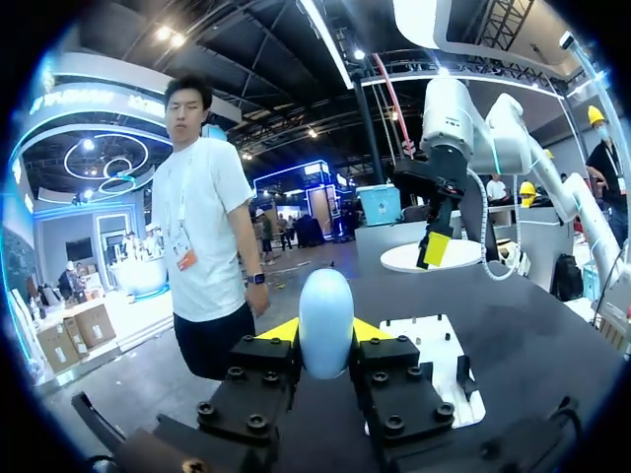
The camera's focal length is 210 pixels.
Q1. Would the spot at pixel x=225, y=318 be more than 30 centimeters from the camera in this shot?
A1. Yes.

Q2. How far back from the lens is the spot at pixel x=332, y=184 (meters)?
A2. About 5.918 meters.

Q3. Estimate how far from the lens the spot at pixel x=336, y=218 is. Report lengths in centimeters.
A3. About 583.5 centimeters.

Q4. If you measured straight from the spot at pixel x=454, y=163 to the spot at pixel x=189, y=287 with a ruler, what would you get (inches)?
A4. About 32.1 inches.

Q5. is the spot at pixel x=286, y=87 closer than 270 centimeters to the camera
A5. No.

